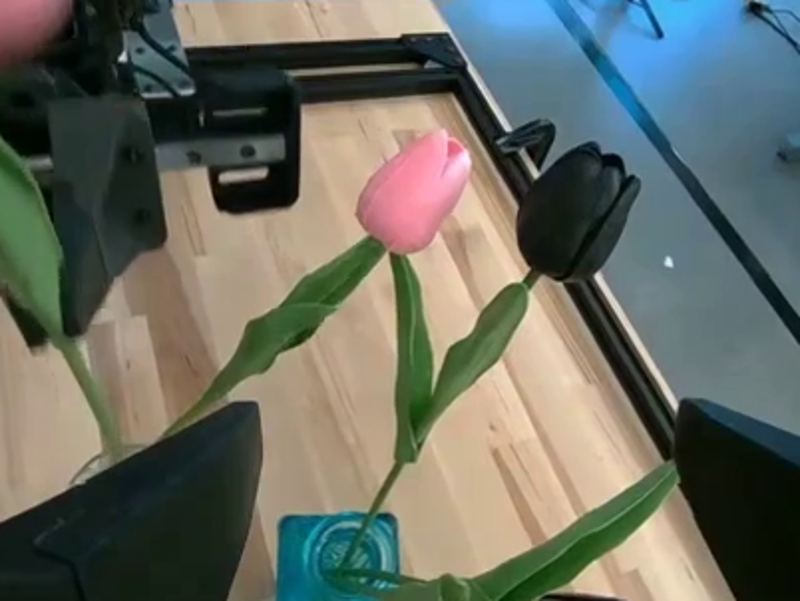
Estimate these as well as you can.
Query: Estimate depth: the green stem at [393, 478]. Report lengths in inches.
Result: Approximately 11.6 inches
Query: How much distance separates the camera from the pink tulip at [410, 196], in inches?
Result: Approximately 8.7 inches
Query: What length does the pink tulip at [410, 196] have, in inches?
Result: Approximately 1.7 inches
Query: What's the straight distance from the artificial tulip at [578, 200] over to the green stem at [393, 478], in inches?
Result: Approximately 6.1 inches
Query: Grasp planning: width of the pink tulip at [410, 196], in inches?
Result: Approximately 1.1 inches
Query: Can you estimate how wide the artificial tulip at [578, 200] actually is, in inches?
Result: Approximately 1.3 inches
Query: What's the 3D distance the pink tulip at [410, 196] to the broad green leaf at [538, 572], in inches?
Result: Approximately 5.4 inches
